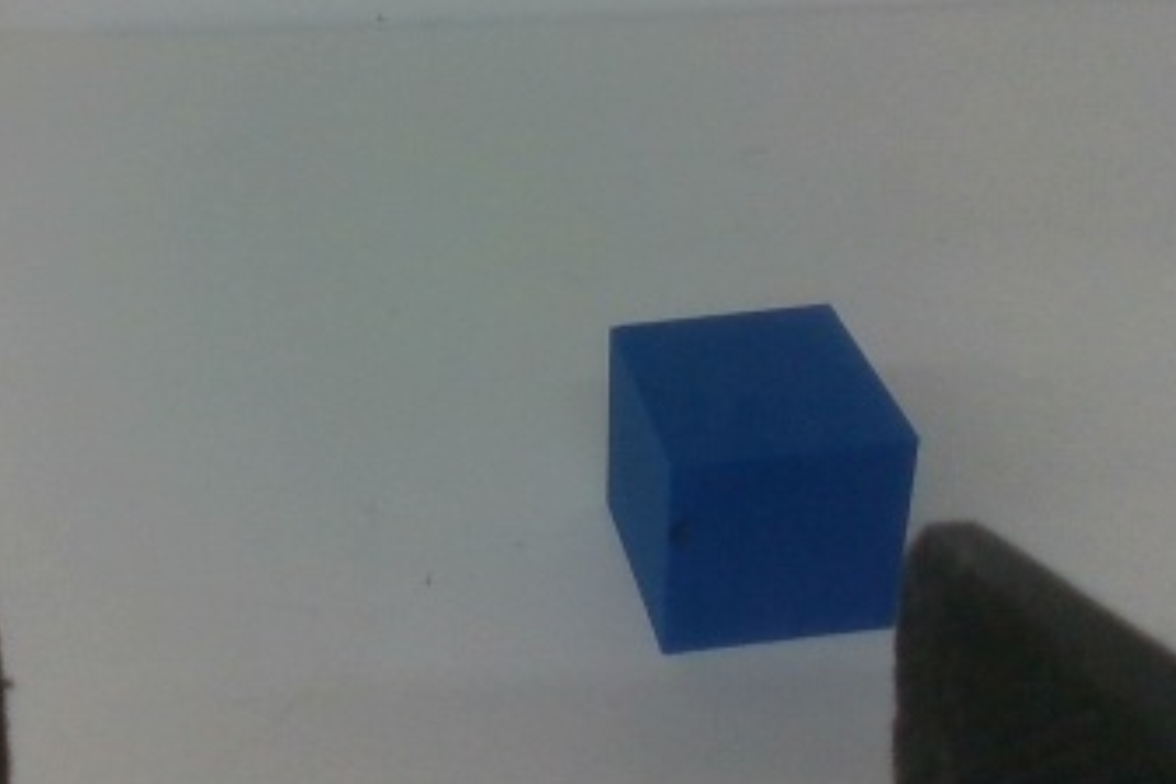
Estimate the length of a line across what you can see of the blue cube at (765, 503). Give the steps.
Physical size ≈ 6.9 cm
Edge pixels: (746, 316), (780, 640)
Apparent size = √((780 − 746)² + (640 − 316)²) = 326 px
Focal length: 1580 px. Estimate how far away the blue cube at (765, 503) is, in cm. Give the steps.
Distance from the camera = focal length × physical size ÷ apparent size = 1580 × 6.9 ÷ 326 = 33.4 cm
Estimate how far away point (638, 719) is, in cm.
32.0
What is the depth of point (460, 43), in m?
0.627
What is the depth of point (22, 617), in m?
0.355
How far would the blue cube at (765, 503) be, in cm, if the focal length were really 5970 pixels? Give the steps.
Distance from the camera = focal length × physical size ÷ apparent size = 5970 × 6.9 ÷ 326 = 126.4 cm
